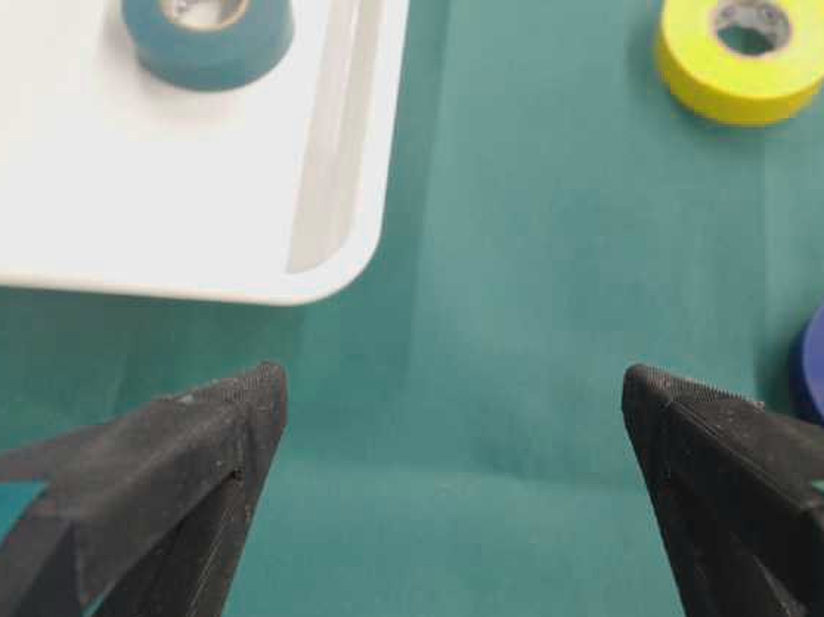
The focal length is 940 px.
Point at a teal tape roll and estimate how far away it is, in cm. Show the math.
Location: (223, 52)
Edges: (136, 45), (288, 45)
Size in pixels = 288 − 136 = 152 px
Actual size ≈ 6.2 cm
Distance = focal length × actual size ÷ size in pixels = 940 × 6.2 ÷ 152 = 38.3 cm
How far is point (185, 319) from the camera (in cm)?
36.1
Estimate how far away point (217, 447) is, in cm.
12.8
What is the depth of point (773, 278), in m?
0.369
